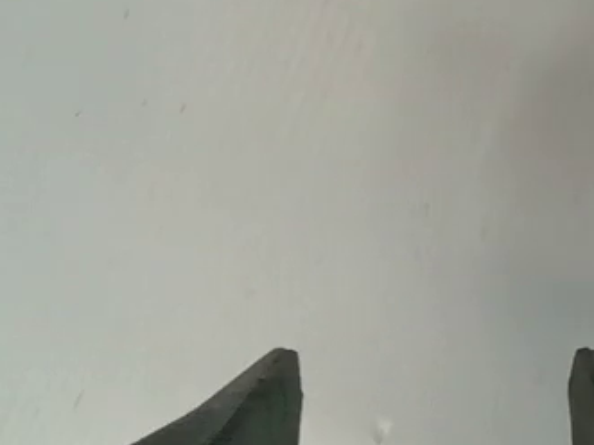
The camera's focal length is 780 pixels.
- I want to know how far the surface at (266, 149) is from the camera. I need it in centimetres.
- About 24.2cm.
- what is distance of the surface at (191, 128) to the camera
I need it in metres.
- About 0.253m.
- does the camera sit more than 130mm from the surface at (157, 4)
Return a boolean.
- True
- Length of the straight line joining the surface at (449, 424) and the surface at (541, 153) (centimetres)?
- About 7.9cm.
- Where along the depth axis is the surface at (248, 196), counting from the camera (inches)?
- About 9.5in.
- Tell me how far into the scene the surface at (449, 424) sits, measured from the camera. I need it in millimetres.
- About 203mm.
